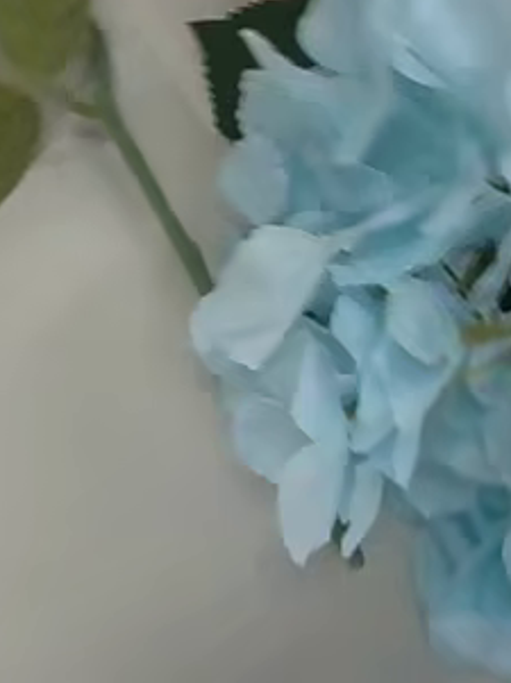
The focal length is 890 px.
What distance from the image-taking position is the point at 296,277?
0.202m

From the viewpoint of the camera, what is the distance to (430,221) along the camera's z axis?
0.201 meters

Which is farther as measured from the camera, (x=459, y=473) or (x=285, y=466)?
(x=459, y=473)

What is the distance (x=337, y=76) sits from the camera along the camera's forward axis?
0.217 metres

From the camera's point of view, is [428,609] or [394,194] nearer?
[394,194]

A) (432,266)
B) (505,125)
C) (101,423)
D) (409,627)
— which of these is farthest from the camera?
(409,627)

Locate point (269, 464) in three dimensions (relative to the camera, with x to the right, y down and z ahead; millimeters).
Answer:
(3, 32, 241)

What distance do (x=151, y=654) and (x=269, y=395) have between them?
93mm

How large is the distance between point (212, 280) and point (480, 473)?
0.100m

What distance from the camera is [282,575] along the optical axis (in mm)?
291

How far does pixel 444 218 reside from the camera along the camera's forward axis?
19.9cm

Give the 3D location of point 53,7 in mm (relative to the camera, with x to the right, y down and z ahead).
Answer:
(-59, -99, 251)

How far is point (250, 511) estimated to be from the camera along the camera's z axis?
288 millimetres

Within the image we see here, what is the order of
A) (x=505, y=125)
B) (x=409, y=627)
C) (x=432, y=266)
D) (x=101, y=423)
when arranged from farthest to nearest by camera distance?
(x=409, y=627), (x=101, y=423), (x=432, y=266), (x=505, y=125)

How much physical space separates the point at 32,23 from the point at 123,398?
116 millimetres

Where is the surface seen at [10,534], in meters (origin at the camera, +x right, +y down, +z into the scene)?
(-0.070, 0.055, 0.257)

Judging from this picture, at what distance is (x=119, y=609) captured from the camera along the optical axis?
26.8cm

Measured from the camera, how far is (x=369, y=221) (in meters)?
0.208

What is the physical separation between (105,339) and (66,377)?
0.66 inches

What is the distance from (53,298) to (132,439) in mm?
49

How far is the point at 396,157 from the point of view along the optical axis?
21.2 centimetres

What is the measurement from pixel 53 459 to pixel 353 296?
0.352ft
